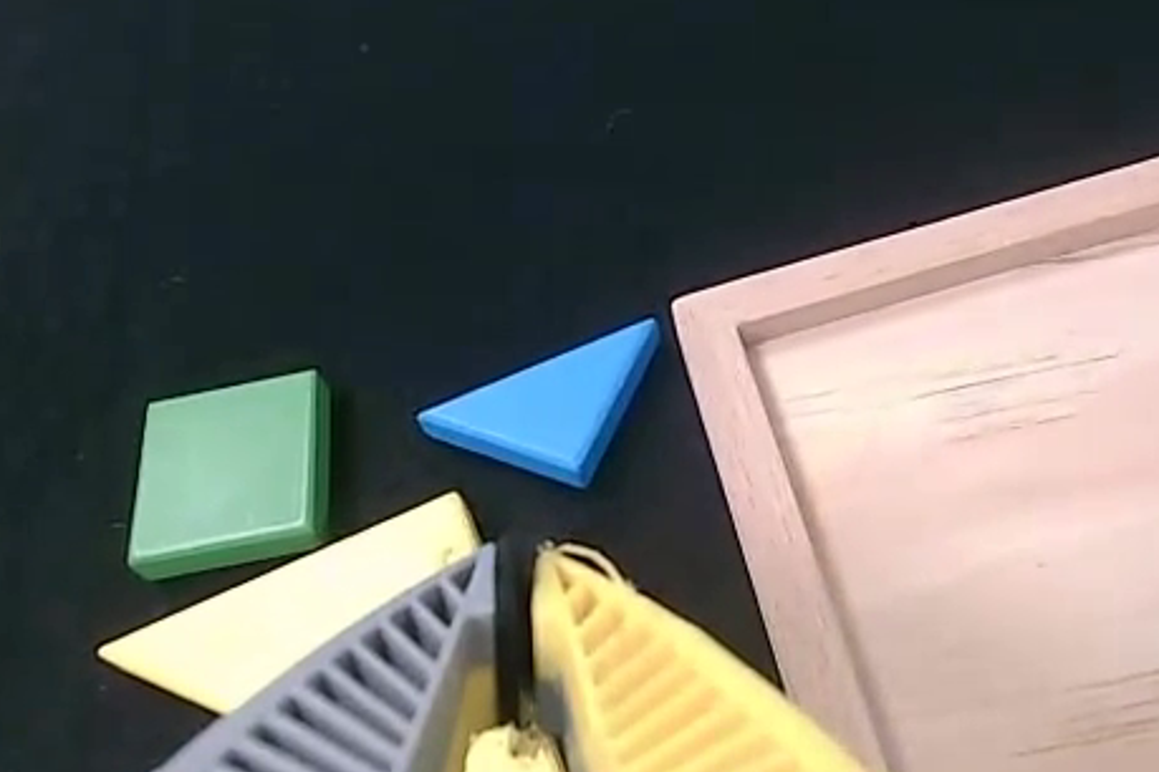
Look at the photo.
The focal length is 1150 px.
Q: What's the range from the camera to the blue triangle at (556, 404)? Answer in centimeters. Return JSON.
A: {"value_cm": 20.1}
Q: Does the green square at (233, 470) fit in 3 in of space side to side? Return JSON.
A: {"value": true}
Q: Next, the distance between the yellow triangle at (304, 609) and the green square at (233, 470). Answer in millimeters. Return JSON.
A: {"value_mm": 32}
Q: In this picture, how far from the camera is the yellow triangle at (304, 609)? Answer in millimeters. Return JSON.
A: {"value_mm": 187}
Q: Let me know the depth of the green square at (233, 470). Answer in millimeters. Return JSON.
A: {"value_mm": 204}
